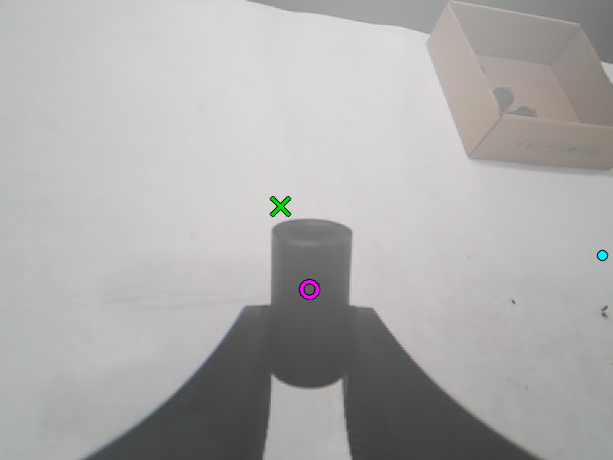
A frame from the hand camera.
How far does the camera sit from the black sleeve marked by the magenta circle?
approximately 4.3in
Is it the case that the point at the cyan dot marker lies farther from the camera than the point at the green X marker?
yes
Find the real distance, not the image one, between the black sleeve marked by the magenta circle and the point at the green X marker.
approximately 9.4in
